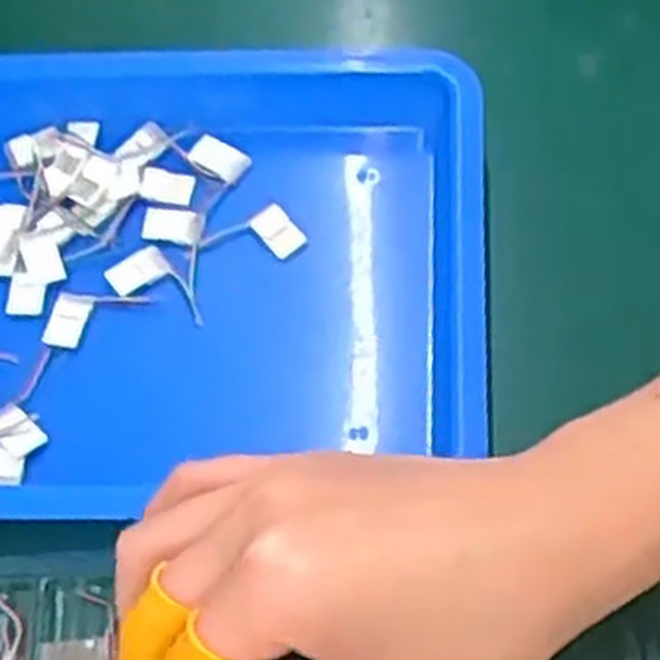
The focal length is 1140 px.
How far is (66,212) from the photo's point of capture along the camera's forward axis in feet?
1.32

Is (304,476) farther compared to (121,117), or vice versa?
(121,117)

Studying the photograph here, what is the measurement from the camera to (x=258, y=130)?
41.5 cm

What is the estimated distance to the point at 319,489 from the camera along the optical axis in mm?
272

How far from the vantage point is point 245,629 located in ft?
0.83

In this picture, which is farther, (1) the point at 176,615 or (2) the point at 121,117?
(2) the point at 121,117

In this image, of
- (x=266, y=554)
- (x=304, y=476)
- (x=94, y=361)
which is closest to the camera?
(x=266, y=554)

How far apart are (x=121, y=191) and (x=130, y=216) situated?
0.01 metres

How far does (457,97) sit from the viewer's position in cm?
39.5

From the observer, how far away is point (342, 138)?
0.41 metres

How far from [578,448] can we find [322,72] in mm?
180

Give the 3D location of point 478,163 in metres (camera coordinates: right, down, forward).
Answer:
(0.050, -0.056, 0.391)

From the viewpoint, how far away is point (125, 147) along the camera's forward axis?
0.42 m

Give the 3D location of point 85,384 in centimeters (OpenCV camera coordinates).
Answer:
(-7.9, 1.8, 37.4)

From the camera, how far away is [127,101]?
0.42 m

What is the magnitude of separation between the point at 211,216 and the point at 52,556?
0.13m

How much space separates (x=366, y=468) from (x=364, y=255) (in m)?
0.12

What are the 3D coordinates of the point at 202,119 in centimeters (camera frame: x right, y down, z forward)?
(-4.5, -7.4, 41.8)

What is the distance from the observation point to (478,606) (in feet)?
0.84

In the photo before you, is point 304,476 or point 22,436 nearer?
point 304,476

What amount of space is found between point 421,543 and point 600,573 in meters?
0.05

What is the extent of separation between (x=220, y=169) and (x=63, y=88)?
0.06 meters

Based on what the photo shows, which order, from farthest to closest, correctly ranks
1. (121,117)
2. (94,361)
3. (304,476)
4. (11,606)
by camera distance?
(121,117) → (94,361) → (11,606) → (304,476)
